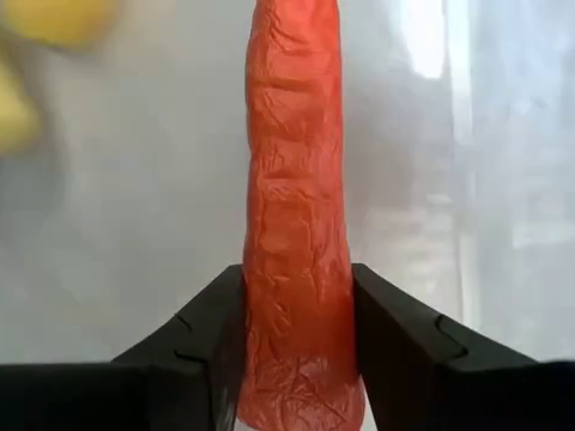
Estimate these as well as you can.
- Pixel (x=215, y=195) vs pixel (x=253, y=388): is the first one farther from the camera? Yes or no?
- yes
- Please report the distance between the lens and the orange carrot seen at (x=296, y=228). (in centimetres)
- about 9.1 cm
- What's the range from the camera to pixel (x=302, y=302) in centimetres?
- about 8.8 cm
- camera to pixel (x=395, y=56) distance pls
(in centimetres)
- about 17.7 cm
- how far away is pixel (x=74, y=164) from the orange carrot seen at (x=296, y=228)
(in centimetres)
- about 17.3 cm
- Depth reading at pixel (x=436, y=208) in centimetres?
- about 19.3 cm
